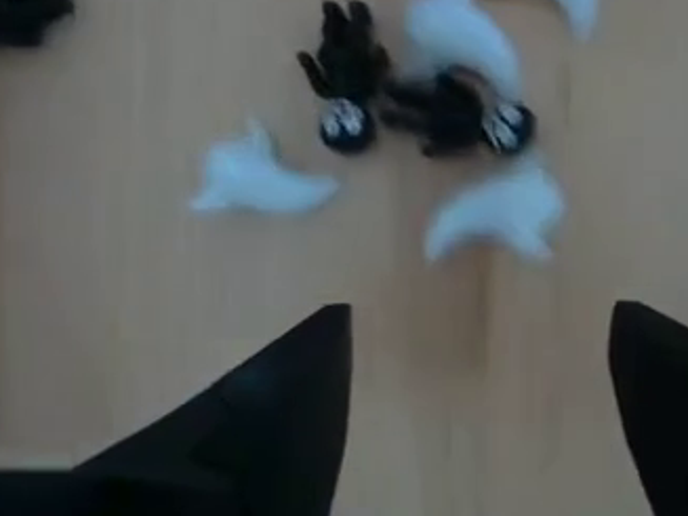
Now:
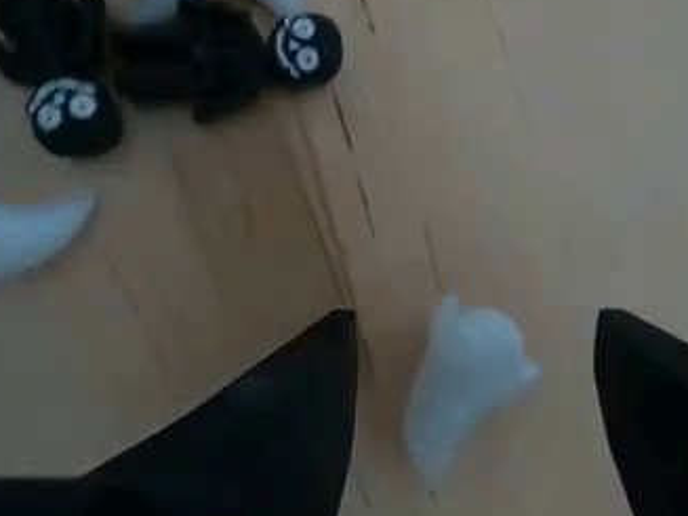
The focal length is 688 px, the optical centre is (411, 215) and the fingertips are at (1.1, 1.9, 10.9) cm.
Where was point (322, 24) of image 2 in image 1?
[525, 113]
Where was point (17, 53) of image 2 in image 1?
[326, 80]
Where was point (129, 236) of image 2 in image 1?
[356, 212]
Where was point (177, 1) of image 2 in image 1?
[436, 70]
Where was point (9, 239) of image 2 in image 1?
[289, 191]
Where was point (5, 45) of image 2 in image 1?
[322, 74]
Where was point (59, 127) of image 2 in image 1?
[336, 136]
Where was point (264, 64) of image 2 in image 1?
[476, 128]
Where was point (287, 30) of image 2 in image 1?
[498, 112]
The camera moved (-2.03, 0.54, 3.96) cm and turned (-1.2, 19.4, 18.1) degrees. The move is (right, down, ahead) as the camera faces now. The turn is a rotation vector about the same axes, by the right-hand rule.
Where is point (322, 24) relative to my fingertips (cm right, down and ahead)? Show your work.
Match in image 1: (525, 113)
Lens distortion: small
Without the rotation = (525, 113) rotated by (1.2, -19.4, -18.1) degrees = (253, 104)
Parallax in y = 104 - 24 = 80 px
Pixels from centre = 104 - 215 = -111 px
Depth = (focal length * move down - pixels from centre * move ahead) / parallax = (688 * 0.54 - (-111) * 3.96) / 80 = (371.52 - (-439.56)) / 80 = 811.08 / 80 = 10.1 cm
Right of the camera = (x - centre x) * depth / focal length = (322 - 411) * 10.1 / 688 = -1.3 cm
Down from the camera = (y - centre y) * depth / focal length = (24 - 215) * 10.1 / 688 = -2.8 cm
Offset = (right, down, depth) - fingertips = (-1.3, -2.8, 10.1) - (1.1, 1.9, 10.9) = (-2.4, -4.7, -0.8) cm
Between the fingers? no
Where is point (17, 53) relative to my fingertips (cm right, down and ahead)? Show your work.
Match in image 1: (326, 80)
Lens distortion: small
Without the rotation = (326, 80) rotated by (1.2, -19.4, -18.1) degrees = (25, 125)
Parallax in y = 125 - 53 = 72 px
Pixels from centre = 125 - 215 = -90 px
Depth = (focal length * move down - pixels from centre * move ahead) / parallax = (688 * 0.54 - (-90) * 3.96) / 72 = (371.52 - (-356.4)) / 72 = 727.92 / 72 = 10.1 cm
Right of the camera = (x - centre x) * depth / focal length = (17 - 411) * 10.1 / 688 = -5.8 cm
Down from the camera = (y - centre y) * depth / focal length = (53 - 215) * 10.1 / 688 = -2.4 cm
Offset = (right, down, depth) - fingertips = (-5.8, -2.4, 10.1) - (1.1, 1.9, 10.9) = (-6.9, -4.3, -0.8) cm
Between the fingers? no
